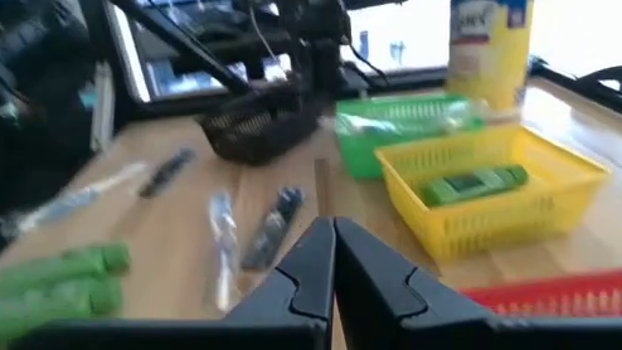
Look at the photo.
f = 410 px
Quick one: depth of the spot at pixel column 252, row 256?
a) 0.04 meters
b) 0.18 meters
c) 0.09 meters
d) 0.35 meters
Answer: d) 0.35 meters
distance camera the spot at pixel column 246, row 135
a) 0.96 meters
b) 0.49 meters
c) 0.25 meters
Answer: b) 0.49 meters
Distance of the spot at pixel column 288, row 285 from the lens?
a) 0.17 meters
b) 0.04 meters
c) 0.11 meters
d) 0.07 meters
Answer: d) 0.07 meters
What's the camera depth reading for the spot at pixel column 351, row 61?
a) 0.39 meters
b) 0.72 meters
c) 1.34 meters
d) 0.21 meters
Answer: b) 0.72 meters
